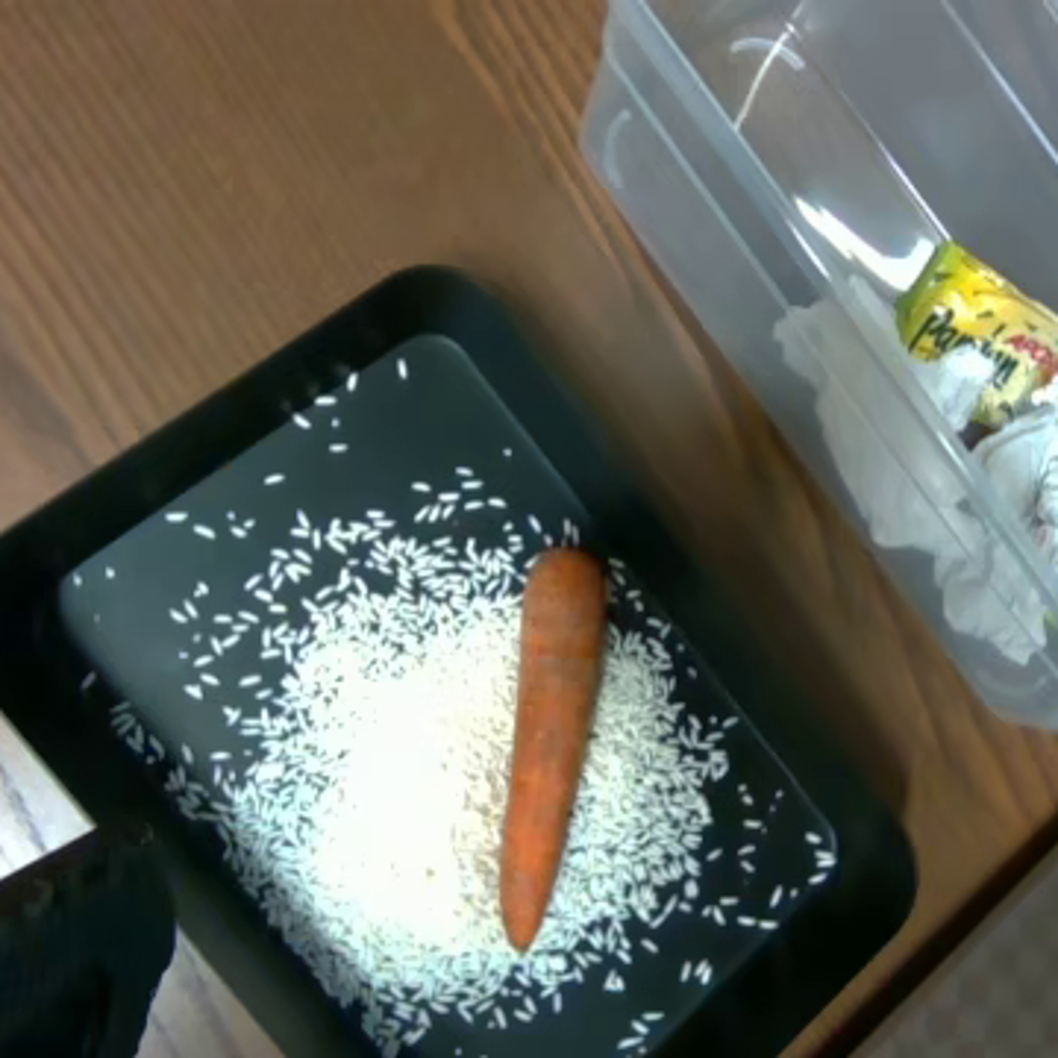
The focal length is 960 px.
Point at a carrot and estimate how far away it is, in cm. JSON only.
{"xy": [565, 592], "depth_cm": 31.2}
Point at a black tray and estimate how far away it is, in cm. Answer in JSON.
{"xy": [30, 633], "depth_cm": 29.3}
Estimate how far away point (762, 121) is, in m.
0.382
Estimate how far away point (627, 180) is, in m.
0.344
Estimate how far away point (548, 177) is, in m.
0.358
